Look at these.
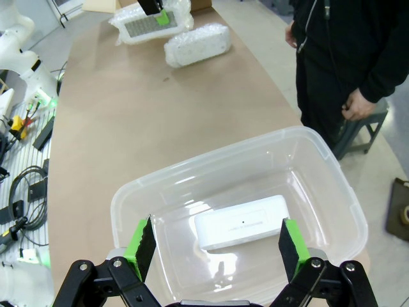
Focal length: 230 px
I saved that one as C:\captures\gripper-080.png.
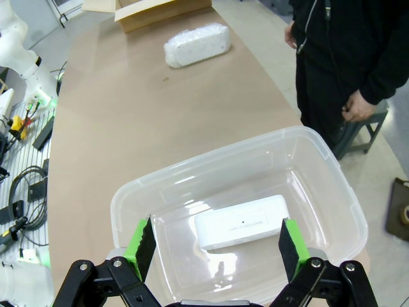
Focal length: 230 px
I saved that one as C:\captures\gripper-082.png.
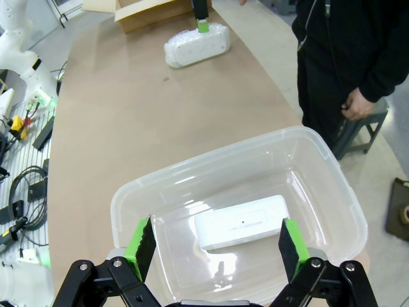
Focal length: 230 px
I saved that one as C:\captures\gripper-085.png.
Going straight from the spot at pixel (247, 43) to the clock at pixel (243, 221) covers 205.1 cm.
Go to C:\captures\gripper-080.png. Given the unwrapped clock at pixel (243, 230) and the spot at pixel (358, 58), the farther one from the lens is the spot at pixel (358, 58).
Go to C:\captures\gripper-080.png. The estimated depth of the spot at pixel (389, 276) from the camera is 94.4 cm.
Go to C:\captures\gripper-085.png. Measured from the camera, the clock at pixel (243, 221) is 30.5 cm away.
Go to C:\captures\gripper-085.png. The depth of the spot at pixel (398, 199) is 112.3 cm.
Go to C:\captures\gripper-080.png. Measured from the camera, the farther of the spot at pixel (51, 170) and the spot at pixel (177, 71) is the spot at pixel (177, 71).
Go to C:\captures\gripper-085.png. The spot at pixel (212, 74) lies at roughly 55.1 cm from the camera.
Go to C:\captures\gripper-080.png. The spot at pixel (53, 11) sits 288.0 cm from the camera.
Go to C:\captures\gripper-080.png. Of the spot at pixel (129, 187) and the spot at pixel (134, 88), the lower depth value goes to the spot at pixel (129, 187).
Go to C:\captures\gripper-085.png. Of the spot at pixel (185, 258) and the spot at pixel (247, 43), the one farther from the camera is the spot at pixel (247, 43).
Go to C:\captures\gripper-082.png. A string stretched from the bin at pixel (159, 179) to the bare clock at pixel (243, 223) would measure 13.3 cm.
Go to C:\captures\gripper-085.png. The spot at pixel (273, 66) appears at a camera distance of 177.3 cm.
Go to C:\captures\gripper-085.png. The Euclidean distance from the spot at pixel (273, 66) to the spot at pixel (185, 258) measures 180.3 cm.
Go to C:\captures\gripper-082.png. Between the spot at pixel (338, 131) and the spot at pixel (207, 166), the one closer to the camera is the spot at pixel (207, 166).
